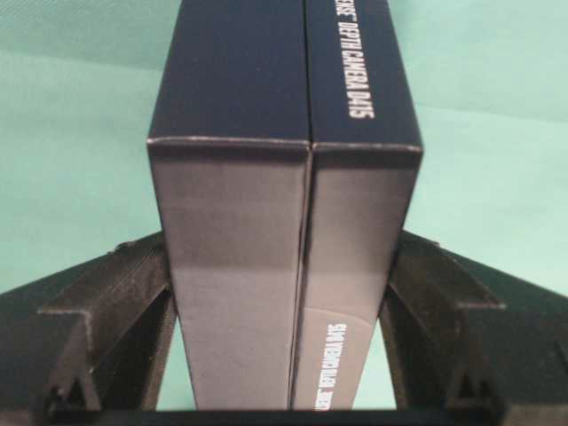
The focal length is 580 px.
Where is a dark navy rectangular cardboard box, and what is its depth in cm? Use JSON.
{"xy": [280, 203], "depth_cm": 10.3}
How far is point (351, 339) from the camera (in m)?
0.140
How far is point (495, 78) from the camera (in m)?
0.253
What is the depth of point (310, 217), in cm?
10.6
